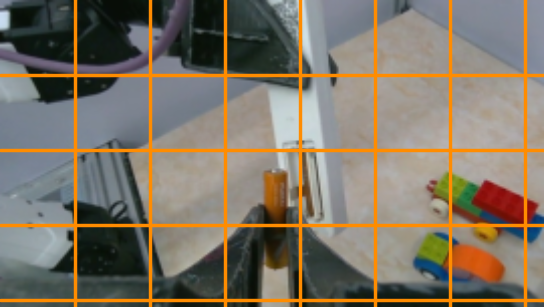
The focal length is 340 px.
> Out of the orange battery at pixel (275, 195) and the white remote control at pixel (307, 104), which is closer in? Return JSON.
{"value": "orange battery"}
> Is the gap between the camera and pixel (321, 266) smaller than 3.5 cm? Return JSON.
{"value": false}
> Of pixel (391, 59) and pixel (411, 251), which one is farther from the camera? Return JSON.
{"value": "pixel (391, 59)"}
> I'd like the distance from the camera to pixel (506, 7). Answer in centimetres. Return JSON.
{"value_cm": 59.0}
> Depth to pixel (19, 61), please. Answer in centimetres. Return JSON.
{"value_cm": 24.8}
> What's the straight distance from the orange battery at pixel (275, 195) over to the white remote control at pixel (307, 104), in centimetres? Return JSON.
{"value_cm": 7.2}
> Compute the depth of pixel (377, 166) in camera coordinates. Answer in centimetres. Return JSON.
{"value_cm": 54.7}
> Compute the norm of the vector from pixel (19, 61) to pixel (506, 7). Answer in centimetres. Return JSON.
{"value_cm": 71.2}
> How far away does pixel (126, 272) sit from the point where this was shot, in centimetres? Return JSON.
{"value_cm": 48.9}
